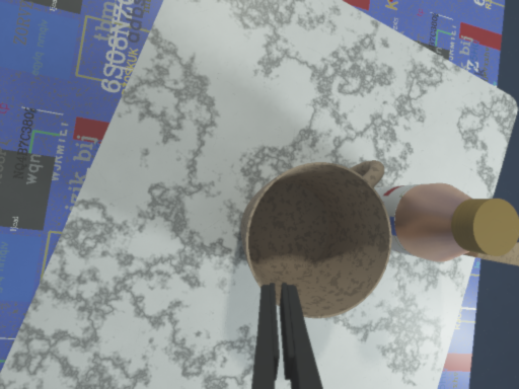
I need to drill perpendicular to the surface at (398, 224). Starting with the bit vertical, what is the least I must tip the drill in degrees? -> 90
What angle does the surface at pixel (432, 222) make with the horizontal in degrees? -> 61
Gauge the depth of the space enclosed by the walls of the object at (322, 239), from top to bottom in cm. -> 6.9
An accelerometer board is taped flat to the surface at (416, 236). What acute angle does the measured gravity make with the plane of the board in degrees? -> 28
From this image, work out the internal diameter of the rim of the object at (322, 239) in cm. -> 8.8
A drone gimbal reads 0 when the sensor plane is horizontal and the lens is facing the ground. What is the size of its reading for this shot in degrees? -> 12
